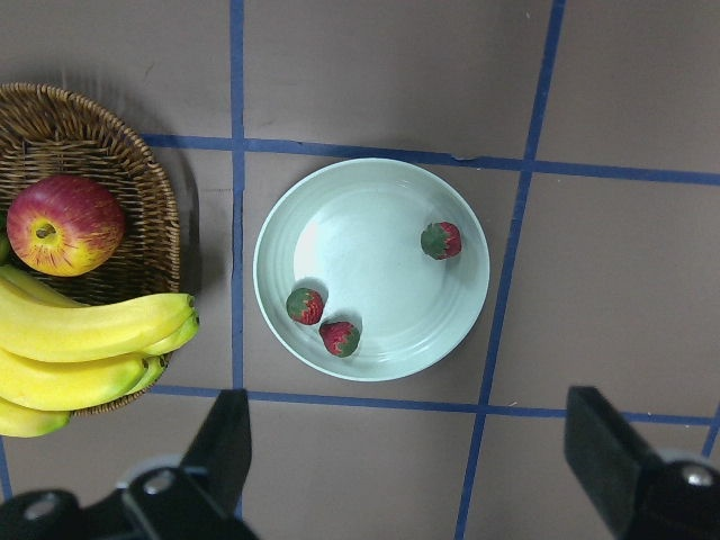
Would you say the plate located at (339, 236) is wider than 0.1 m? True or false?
True.
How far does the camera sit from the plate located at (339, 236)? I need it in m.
0.449
